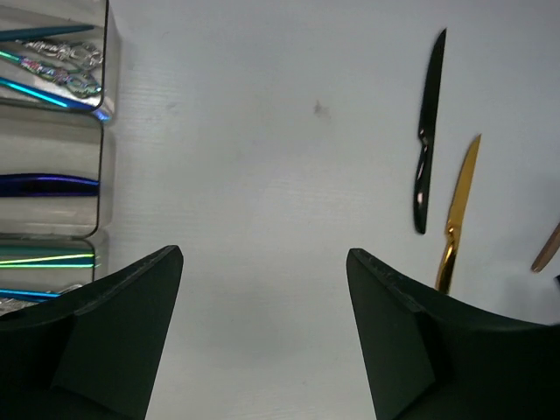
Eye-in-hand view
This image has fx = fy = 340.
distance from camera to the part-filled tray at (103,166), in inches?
The camera is 10.4 in from the part-filled tray at (103,166).
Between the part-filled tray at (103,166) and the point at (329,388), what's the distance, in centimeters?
roughly 29.6 cm
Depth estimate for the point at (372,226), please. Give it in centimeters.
About 34.4 cm.
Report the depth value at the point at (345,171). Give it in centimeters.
Maybe 33.0 cm.
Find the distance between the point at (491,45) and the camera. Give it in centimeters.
37.2 cm.
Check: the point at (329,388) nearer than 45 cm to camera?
Yes.
